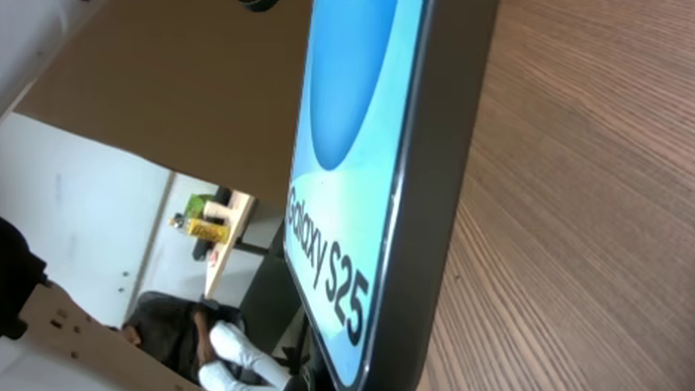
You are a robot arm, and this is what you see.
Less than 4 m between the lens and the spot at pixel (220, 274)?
Yes.
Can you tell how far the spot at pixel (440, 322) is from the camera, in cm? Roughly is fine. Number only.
43
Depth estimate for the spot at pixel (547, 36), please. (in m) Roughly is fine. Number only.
0.43
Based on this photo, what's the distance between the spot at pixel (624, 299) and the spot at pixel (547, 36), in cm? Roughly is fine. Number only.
24
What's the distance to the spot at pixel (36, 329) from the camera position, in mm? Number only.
280
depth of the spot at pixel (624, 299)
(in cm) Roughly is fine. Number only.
28
